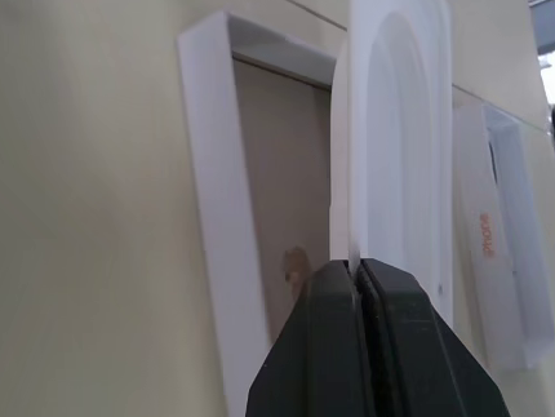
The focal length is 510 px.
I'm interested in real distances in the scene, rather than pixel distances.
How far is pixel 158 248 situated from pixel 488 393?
0.296 ft

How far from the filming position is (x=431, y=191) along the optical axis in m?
0.193

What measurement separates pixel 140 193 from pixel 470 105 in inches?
10.96

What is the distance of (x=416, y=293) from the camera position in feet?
0.246

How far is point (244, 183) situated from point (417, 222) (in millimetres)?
74

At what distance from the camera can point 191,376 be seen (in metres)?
0.131

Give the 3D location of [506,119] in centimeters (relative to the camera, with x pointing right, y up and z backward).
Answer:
(17.7, 6.9, -38.6)

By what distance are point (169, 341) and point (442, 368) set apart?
0.082 metres

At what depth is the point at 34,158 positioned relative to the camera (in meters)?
0.109

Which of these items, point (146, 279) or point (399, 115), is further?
point (399, 115)

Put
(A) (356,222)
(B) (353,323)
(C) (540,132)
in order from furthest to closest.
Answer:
(C) (540,132), (A) (356,222), (B) (353,323)

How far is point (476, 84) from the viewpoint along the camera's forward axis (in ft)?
1.199

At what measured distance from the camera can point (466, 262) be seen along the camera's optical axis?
30.9cm

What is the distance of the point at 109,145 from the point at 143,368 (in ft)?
0.176

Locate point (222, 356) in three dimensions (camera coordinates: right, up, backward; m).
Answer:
(-0.015, -0.041, -0.139)

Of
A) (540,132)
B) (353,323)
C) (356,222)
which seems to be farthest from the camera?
(540,132)

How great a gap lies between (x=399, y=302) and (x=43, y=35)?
0.314 ft

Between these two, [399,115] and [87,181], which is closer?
[87,181]

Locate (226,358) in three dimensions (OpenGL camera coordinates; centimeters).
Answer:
(-1.4, -4.1, -13.9)

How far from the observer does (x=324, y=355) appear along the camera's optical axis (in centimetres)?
6.5

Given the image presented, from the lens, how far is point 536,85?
21.80 inches

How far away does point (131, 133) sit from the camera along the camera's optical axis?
0.425ft

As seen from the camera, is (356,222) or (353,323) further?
(356,222)
